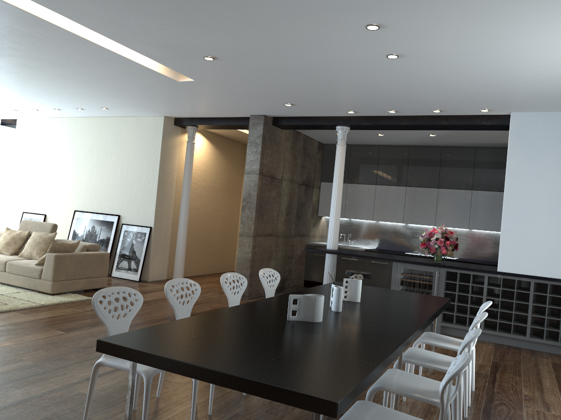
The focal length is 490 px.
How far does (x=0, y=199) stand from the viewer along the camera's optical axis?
11320 mm

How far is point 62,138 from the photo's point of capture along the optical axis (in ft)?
32.3

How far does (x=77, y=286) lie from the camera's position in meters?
6.99

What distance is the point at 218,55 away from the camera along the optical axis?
5.05 metres

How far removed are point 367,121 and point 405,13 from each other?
3.75 metres

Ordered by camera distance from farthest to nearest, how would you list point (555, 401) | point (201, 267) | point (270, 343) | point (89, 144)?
1. point (201, 267)
2. point (89, 144)
3. point (555, 401)
4. point (270, 343)

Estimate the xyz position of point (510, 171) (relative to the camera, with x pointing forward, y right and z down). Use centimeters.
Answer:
(623, 295, -49)

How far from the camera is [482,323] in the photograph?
632 centimetres

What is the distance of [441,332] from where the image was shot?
21.7ft

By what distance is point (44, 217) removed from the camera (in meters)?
9.92

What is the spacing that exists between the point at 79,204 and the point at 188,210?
7.56ft

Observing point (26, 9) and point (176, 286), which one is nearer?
point (176, 286)

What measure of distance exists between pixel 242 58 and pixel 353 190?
5.31m

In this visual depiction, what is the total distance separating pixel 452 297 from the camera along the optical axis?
6.78 m

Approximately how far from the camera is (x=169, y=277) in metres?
9.21

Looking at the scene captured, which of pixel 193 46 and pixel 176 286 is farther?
pixel 193 46

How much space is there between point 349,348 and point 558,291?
490 centimetres

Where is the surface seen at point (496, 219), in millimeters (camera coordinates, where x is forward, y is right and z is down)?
(8725, 3872, 172)

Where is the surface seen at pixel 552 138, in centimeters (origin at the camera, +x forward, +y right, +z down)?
(604, 338, -89)

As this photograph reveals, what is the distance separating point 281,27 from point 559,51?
7.73 feet

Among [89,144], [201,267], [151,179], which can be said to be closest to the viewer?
[151,179]

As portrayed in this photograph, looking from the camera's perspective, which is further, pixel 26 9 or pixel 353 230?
pixel 353 230

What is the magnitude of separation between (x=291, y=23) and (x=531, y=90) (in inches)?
115
